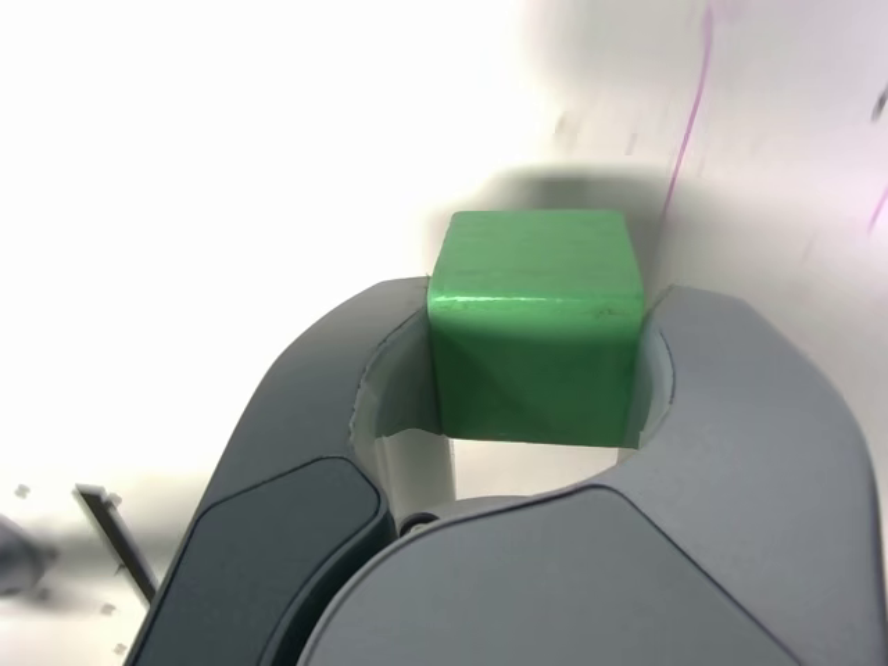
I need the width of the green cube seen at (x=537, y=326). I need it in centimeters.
I'd say 3.8 cm.
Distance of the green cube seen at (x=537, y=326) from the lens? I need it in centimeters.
Depth: 9.9 cm.
